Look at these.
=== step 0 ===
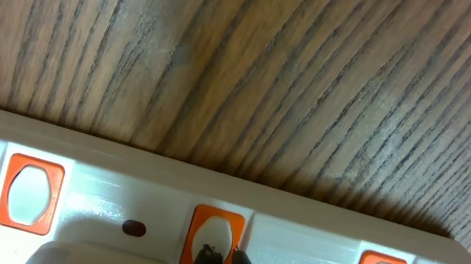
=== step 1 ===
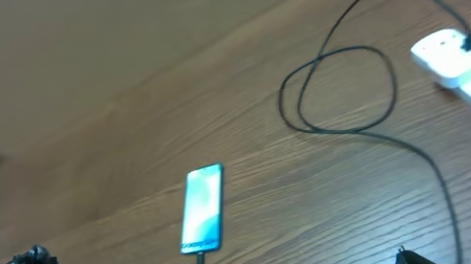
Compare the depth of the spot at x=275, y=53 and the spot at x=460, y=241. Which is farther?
The spot at x=275, y=53, it's more distant.

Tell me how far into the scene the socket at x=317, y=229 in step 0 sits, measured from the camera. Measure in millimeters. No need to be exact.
The camera is 104 millimetres from the socket at x=317, y=229 in step 0.

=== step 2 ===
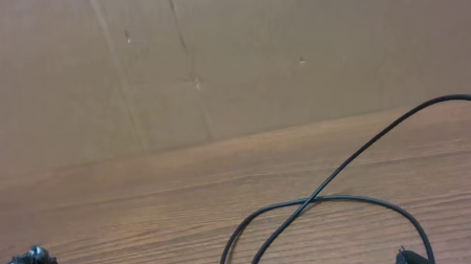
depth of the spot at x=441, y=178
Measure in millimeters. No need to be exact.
Roughly 393 millimetres from the viewpoint.

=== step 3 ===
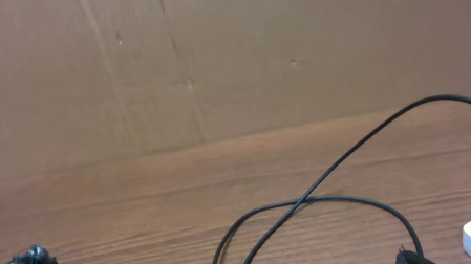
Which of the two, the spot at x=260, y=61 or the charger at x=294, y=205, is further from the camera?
the spot at x=260, y=61

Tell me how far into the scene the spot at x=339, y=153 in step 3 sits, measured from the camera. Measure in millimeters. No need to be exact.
Around 499 millimetres.

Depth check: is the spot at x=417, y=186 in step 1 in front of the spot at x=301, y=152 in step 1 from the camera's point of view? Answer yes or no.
yes

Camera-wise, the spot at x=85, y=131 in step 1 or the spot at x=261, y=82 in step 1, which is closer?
The spot at x=261, y=82 in step 1 is closer to the camera.

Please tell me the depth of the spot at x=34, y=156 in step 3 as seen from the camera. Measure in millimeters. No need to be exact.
Looks like 735 millimetres.

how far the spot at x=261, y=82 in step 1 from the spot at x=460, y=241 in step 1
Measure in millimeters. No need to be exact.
Approximately 435 millimetres.

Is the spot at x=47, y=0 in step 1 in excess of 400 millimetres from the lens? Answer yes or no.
yes

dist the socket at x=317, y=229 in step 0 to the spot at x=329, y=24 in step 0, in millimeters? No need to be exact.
My estimate is 62 millimetres.

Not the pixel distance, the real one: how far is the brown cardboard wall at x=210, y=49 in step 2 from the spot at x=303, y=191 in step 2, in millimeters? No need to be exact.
The distance is about 304 millimetres.

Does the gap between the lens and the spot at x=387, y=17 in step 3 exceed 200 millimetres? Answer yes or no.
yes

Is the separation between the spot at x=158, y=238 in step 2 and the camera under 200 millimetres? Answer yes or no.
no

